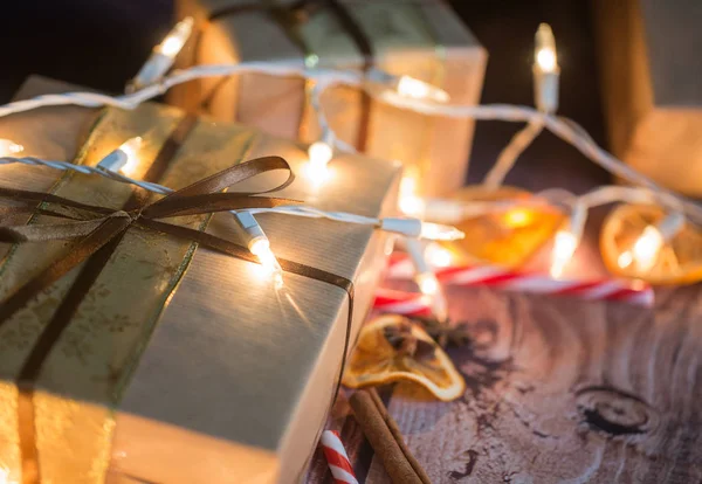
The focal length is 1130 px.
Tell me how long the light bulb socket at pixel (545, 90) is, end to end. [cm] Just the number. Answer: 2.3
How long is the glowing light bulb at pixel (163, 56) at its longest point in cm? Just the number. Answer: 4.0
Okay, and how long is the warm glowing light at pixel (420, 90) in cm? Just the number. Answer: 2.4
